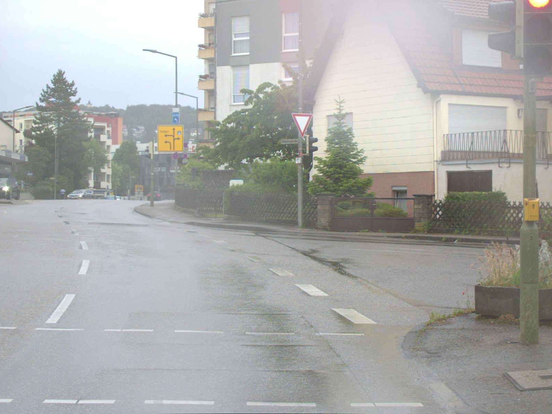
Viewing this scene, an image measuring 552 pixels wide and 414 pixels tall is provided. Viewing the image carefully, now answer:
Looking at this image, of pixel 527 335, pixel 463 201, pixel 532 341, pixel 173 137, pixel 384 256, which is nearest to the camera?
pixel 532 341

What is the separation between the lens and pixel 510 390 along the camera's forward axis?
845cm

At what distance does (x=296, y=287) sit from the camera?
54.3 feet

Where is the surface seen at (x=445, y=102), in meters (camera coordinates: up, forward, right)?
(3.28, 37.62, 5.37)

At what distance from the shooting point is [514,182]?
3493 centimetres

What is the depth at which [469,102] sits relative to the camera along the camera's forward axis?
1488 inches

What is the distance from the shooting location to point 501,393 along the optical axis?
335 inches

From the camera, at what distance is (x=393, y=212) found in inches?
1436

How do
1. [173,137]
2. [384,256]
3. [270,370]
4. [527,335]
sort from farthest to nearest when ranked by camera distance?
[173,137] → [384,256] → [527,335] → [270,370]

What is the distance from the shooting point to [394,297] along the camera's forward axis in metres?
15.7

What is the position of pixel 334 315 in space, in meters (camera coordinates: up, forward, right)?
(-1.24, 13.67, 0.67)

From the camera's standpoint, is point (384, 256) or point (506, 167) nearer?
point (384, 256)

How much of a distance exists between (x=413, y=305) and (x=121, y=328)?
4421 mm

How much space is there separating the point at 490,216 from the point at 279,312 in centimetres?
2094

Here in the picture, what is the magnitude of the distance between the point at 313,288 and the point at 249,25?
53818mm

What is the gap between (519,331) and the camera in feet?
37.1

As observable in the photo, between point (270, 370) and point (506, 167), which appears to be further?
point (506, 167)

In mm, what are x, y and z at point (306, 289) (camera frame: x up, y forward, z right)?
(-1152, 16647, 427)

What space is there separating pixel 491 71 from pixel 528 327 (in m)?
28.3

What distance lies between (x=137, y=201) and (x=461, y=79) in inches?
1278

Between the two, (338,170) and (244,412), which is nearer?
(244,412)

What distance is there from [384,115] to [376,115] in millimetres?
469

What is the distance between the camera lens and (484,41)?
3898cm
